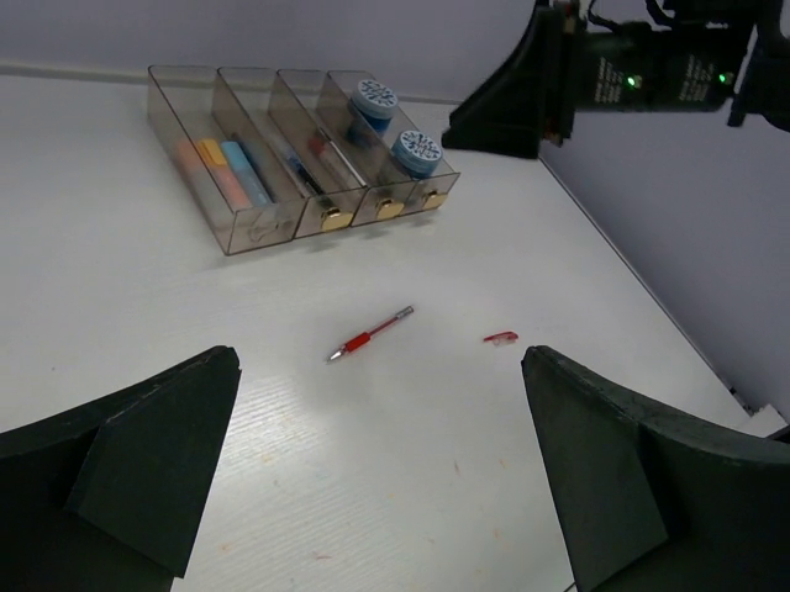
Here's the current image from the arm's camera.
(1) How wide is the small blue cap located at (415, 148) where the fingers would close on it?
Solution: 6.4 cm
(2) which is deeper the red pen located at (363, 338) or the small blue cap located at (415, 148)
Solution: the small blue cap
